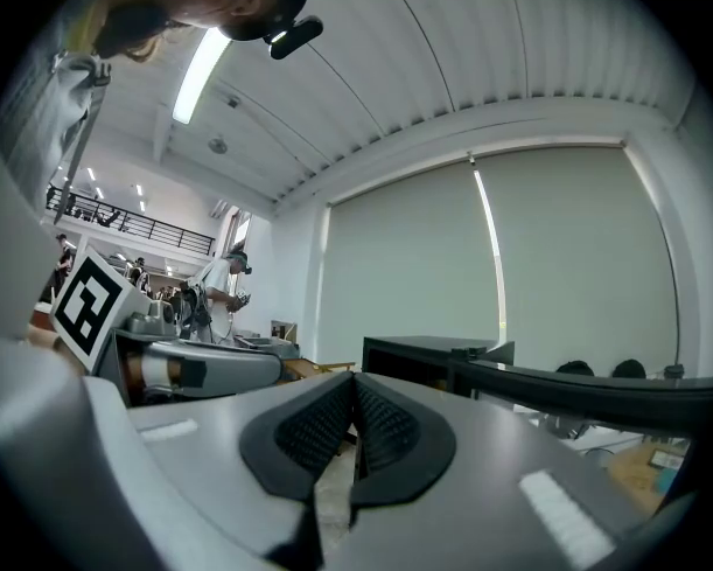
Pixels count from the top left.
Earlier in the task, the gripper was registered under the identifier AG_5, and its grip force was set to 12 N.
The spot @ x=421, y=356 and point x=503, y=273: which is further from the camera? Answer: point x=503, y=273
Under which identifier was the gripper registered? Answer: The gripper was registered under the identifier AG_5.
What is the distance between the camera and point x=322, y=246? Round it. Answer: 7 ft
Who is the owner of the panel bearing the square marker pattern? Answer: The photo does not allow me to tell who owns that panel.
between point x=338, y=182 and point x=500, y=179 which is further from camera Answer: point x=338, y=182
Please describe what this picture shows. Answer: The picture shows a wide-angle view past a gripper with dark textured fingertips into a bright indoor hall, with large pale blinds, a square marker panel, a railed upper level and several people.
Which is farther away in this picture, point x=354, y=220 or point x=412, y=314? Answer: point x=354, y=220
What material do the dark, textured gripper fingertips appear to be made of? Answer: They appear to be made of rubber or a similar flexible plastic.
